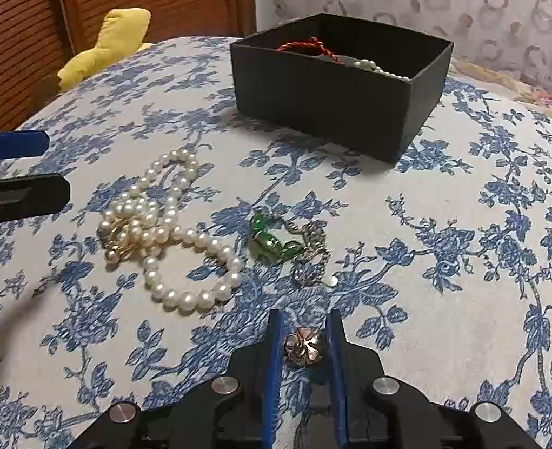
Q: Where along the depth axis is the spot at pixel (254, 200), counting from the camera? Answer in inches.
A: The camera is 7.1 in from the spot at pixel (254, 200).
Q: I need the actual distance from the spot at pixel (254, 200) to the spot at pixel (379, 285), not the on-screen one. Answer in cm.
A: That's roughly 8.1 cm.
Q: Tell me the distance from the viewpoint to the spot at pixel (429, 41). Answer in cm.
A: That's 22.7 cm.
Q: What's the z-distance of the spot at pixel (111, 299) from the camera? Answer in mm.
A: Roughly 144 mm from the viewpoint.
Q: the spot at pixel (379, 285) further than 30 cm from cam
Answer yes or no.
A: No.
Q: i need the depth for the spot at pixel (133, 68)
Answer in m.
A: The camera is 0.365 m from the spot at pixel (133, 68).
